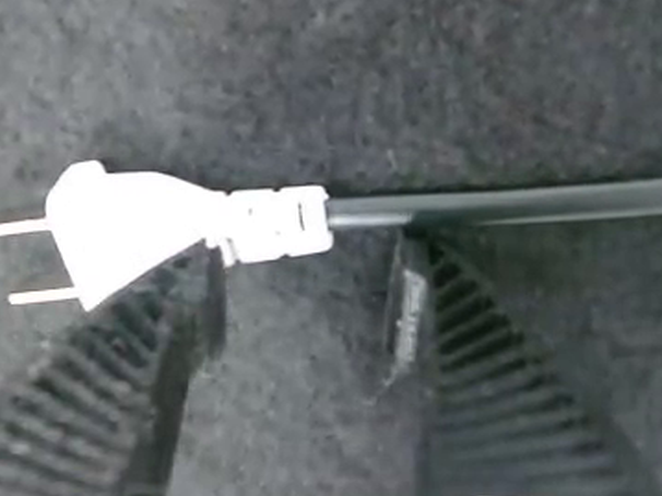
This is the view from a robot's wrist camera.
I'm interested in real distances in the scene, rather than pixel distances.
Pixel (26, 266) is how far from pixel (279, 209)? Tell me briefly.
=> Around 5.8 cm, point to point.
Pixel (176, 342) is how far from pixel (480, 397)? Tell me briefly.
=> Around 4.1 cm, point to point.
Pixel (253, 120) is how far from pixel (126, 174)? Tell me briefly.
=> Around 2.8 cm, point to point.
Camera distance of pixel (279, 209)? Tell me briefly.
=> 15.0 cm.
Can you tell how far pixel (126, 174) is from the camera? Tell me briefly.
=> 15.5 cm, roughly.
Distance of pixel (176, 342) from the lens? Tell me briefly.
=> It's about 11.3 cm away.
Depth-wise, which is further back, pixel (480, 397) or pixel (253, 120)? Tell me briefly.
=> Pixel (253, 120) is more distant.
